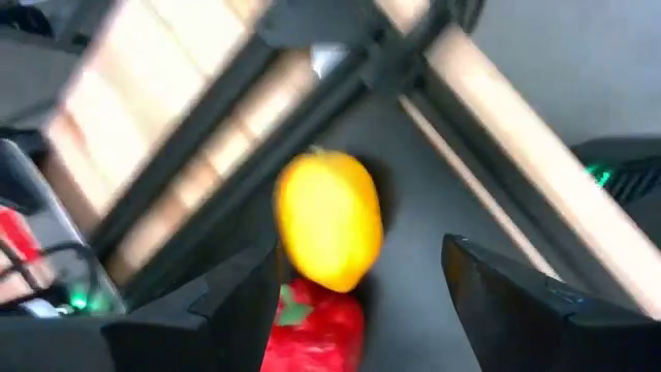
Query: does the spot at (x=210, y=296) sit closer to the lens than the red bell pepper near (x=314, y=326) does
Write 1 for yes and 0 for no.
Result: 1
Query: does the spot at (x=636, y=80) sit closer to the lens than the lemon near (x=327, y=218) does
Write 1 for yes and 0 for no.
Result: 0
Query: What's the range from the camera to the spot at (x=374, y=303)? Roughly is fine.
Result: I'd estimate 23 centimeters.
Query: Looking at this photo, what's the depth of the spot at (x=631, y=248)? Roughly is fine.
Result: Around 17 centimeters.
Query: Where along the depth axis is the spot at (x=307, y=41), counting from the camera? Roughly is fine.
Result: About 19 centimeters.
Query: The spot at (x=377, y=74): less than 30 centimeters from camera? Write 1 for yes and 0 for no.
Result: 1
